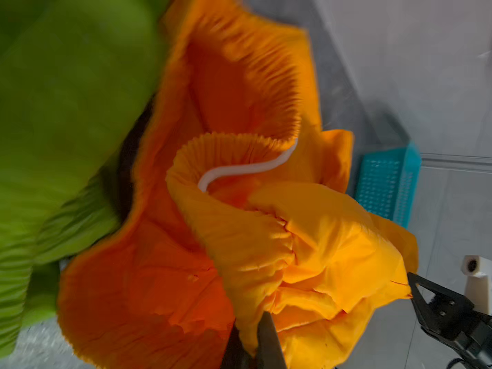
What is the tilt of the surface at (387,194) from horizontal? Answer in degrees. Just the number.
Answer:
73
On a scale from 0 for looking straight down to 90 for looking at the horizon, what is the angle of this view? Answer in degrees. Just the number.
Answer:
47
